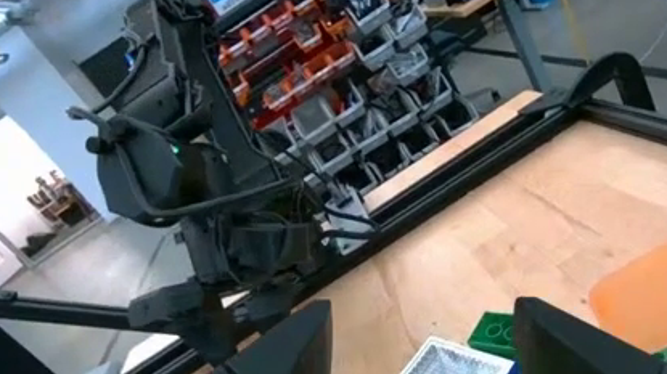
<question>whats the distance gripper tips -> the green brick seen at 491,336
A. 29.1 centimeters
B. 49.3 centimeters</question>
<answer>A</answer>
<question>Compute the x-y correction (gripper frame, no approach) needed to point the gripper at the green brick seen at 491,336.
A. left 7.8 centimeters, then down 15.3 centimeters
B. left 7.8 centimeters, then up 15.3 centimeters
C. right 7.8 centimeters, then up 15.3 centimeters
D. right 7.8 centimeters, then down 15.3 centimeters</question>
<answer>D</answer>
